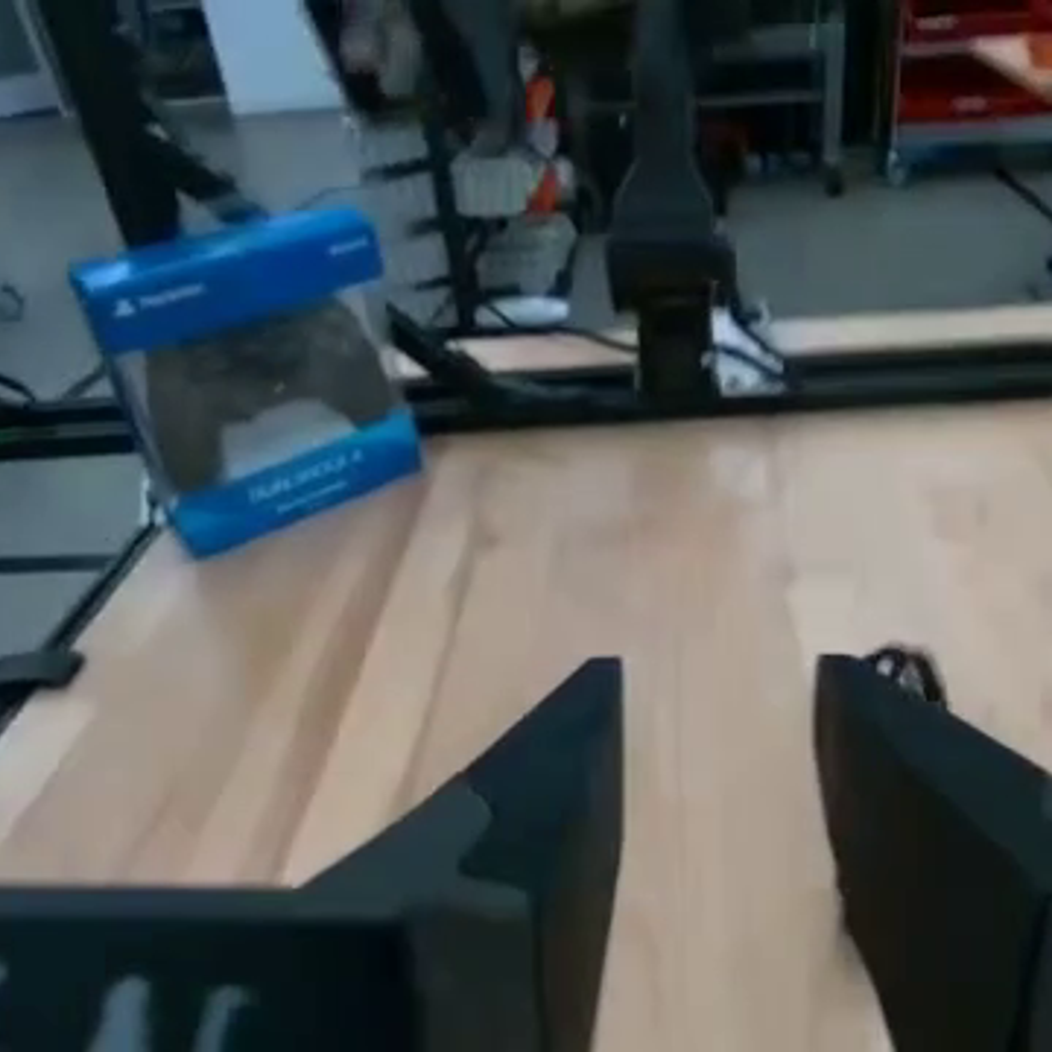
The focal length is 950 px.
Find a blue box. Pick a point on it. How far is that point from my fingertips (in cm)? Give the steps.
Where the fingertips would meet: pixel (712, 691), depth ≈ 10.9 cm
Blue box: pixel (226, 311), depth ≈ 54.9 cm
Forward = object depth − fingertip depth = 54.9 − 10.9 = 44.0 cm
Right of the fingertips ≈ -24.2 cm
Down from the fingertips ≈ -14.7 cm
Distance = √(forward² + right² + down²) = √(44.0² + (-24.2)² + (-14.7)²) = 52.3 cm
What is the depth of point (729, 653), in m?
0.490
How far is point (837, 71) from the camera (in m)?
3.782
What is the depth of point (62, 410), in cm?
77.1
